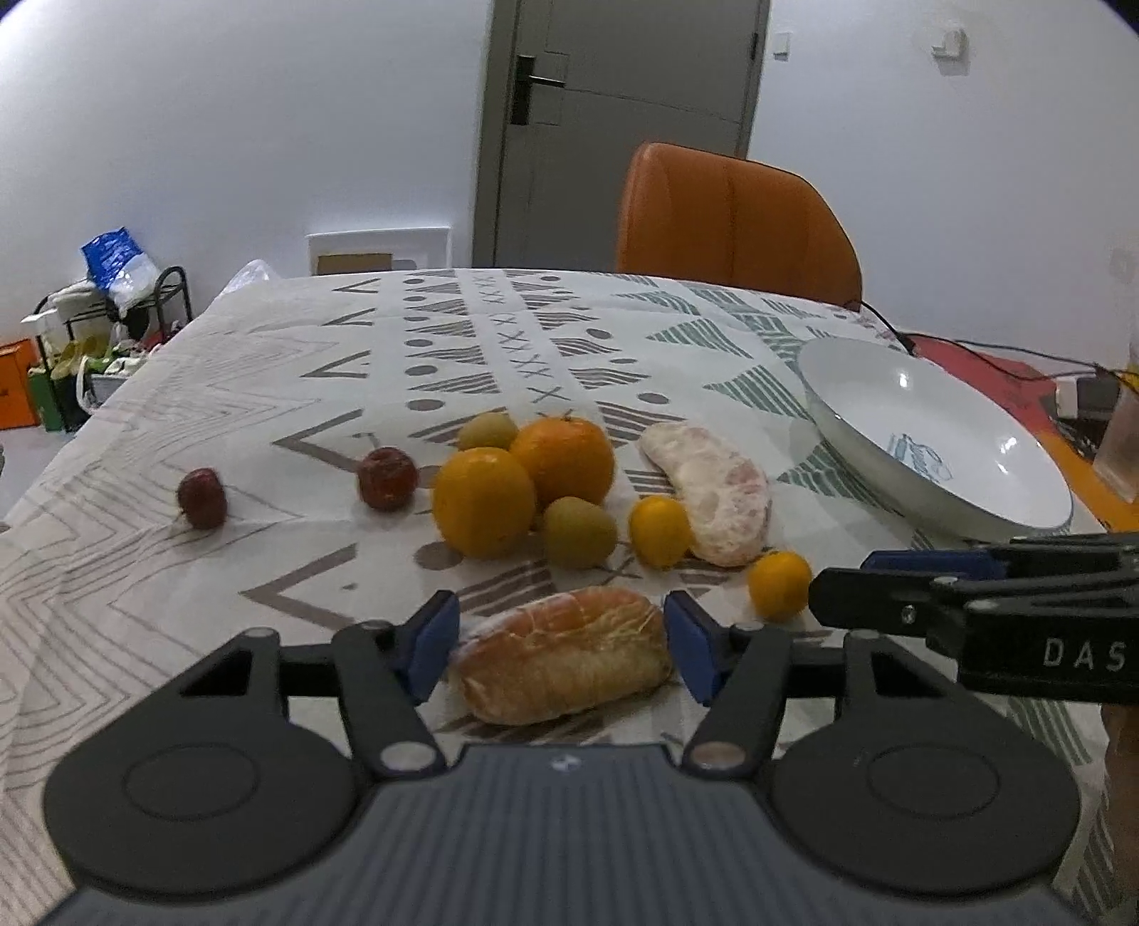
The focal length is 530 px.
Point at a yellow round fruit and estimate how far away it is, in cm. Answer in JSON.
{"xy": [484, 503], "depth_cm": 17.6}
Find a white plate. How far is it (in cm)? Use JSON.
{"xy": [935, 445], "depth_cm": 29.9}
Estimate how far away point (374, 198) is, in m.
1.394
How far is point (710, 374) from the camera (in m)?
0.332
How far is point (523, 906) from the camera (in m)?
0.037
